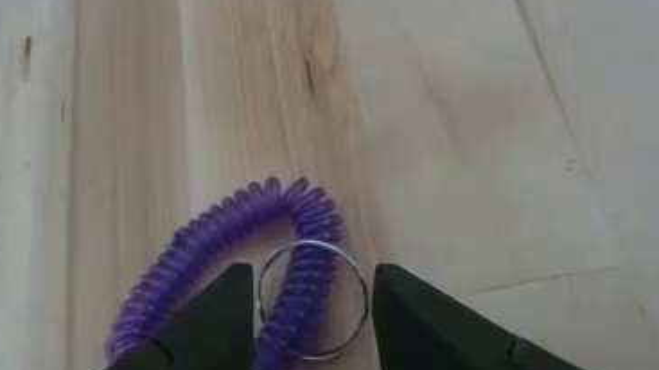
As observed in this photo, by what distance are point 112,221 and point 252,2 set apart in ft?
0.247

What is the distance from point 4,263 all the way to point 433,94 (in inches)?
4.66

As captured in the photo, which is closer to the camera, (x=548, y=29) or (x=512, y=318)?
(x=512, y=318)

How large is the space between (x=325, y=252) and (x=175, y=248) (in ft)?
0.116

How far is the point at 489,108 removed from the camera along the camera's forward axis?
14.4 centimetres

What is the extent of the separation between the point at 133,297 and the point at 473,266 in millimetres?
76

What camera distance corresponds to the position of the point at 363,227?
0.443ft

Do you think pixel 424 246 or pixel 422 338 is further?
pixel 424 246

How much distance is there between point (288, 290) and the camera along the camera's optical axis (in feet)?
0.411

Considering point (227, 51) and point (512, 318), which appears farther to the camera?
point (227, 51)

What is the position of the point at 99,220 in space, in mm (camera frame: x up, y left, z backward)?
(-9, 59, -145)

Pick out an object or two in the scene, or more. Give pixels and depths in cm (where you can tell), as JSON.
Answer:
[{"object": "metal ring", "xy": [318, 300]}, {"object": "purple spring keychain", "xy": [194, 246], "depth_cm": 13.2}]

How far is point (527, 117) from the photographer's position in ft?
0.465

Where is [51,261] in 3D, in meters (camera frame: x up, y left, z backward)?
(-0.020, 0.071, -0.142)

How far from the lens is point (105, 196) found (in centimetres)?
14.8

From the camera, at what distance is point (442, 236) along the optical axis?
0.132 meters

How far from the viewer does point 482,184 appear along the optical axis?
13.6 cm

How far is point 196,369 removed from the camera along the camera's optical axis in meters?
0.065
